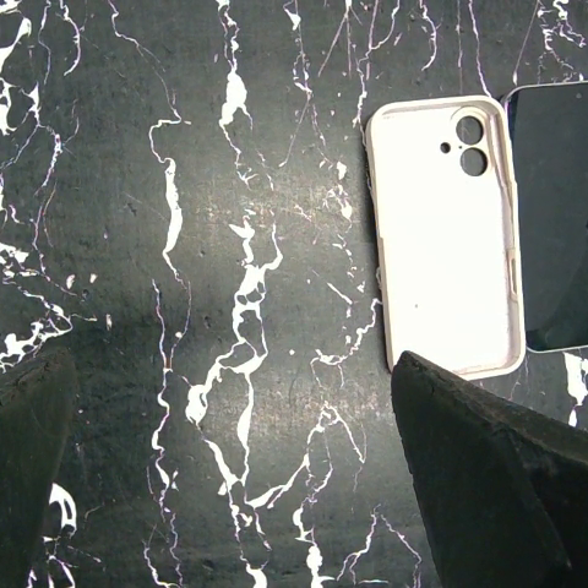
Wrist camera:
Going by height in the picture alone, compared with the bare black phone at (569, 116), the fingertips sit lower.
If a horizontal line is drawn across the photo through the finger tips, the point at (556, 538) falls below it.
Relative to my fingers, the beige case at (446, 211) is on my right.
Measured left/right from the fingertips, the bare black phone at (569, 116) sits 18 cm to the right.
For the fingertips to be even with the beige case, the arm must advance 14 cm.
